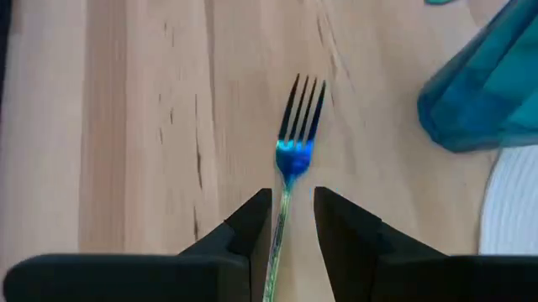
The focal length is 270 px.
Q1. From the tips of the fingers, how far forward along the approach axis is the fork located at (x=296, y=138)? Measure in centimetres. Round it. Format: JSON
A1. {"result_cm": 8}

